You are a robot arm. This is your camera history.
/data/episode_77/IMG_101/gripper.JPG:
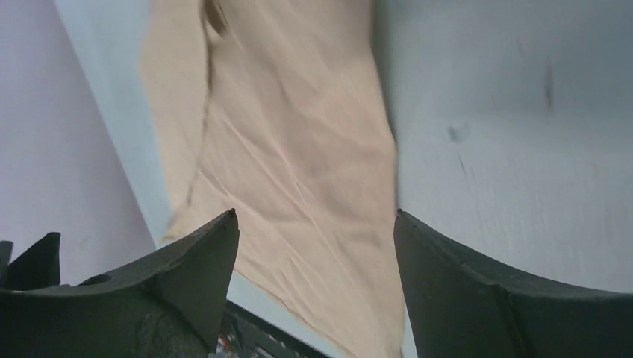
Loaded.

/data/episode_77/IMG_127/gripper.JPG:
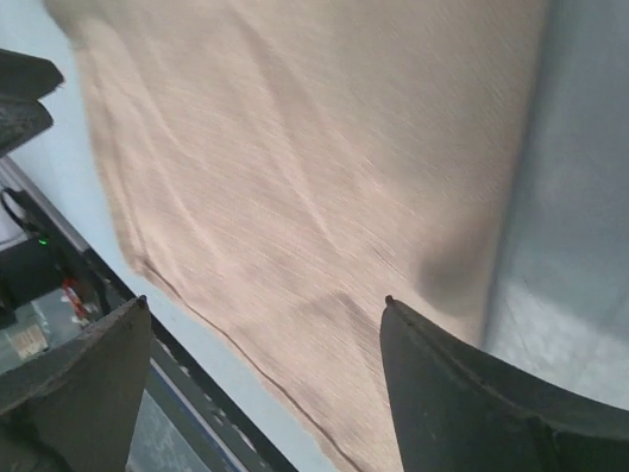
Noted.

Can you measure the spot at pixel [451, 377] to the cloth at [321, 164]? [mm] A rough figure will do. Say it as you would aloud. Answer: One hundred one millimetres.
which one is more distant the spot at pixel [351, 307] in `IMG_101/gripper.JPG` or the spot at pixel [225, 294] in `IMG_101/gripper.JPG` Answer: The spot at pixel [351, 307] in `IMG_101/gripper.JPG`.
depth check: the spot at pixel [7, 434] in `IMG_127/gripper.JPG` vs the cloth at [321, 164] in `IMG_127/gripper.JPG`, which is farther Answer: The cloth at [321, 164] in `IMG_127/gripper.JPG`.
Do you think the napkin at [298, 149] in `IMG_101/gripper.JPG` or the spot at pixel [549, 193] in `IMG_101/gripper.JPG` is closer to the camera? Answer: The spot at pixel [549, 193] in `IMG_101/gripper.JPG`.
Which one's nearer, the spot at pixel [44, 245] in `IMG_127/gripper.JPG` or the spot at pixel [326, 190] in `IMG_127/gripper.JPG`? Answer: The spot at pixel [326, 190] in `IMG_127/gripper.JPG`.
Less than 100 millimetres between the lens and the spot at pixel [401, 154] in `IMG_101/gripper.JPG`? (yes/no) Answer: No.
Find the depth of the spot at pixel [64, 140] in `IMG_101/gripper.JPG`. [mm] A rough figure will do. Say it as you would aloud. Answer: Six hundred ninety-eight millimetres.
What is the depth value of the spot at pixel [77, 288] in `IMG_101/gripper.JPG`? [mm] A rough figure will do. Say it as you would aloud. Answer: Sixty-four millimetres.
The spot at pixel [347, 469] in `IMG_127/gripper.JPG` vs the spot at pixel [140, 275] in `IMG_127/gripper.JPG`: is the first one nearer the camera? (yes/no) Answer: Yes.
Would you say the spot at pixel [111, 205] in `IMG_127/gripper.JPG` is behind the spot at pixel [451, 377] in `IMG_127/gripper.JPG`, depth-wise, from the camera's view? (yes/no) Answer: Yes.
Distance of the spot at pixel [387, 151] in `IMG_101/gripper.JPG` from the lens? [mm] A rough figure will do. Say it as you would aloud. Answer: Two hundred fifteen millimetres.
